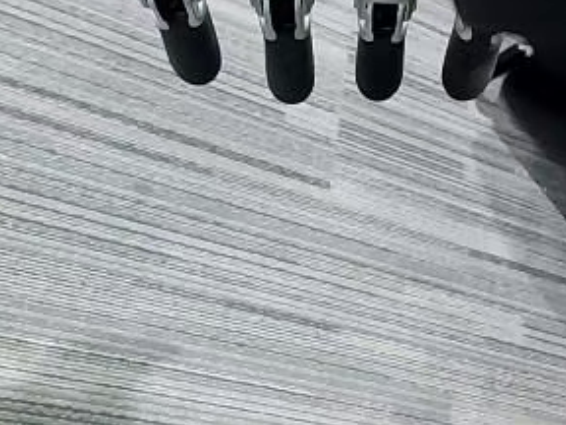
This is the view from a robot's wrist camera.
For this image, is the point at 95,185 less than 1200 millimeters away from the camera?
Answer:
yes
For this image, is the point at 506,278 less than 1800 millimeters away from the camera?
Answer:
yes
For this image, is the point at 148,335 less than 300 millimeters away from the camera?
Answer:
no
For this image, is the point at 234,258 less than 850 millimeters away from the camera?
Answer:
yes
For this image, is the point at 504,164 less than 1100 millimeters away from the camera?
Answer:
yes
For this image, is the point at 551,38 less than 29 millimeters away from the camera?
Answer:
no
